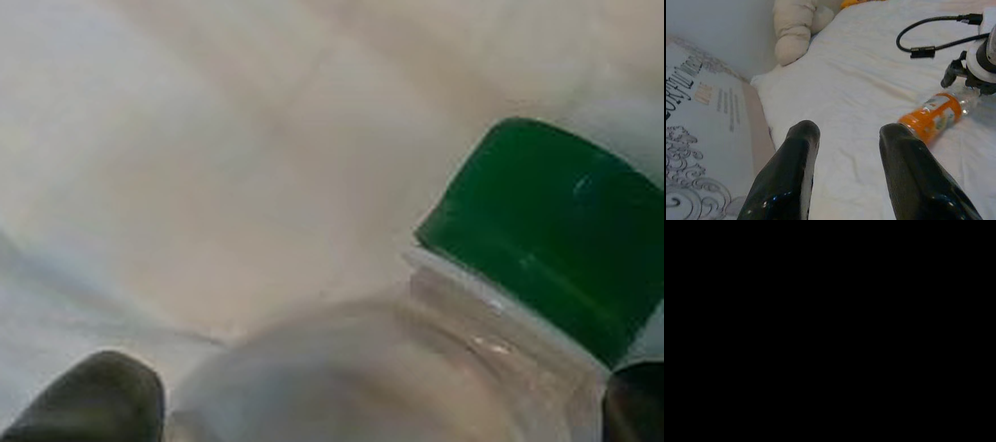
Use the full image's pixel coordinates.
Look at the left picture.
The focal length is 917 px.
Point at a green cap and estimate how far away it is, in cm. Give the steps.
Location: (559, 234)
Edges: (516, 300), (610, 154)
Span in the image = √((610 - 516)² + (300 - 154)²) = 174 px
True span ≈ 1.8 cm
Distance = focal length · true span / span in the image = 917 · 1.8 / 174 = 9.5 cm
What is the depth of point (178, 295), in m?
0.132
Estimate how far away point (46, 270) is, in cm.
14.5
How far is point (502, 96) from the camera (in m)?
0.107
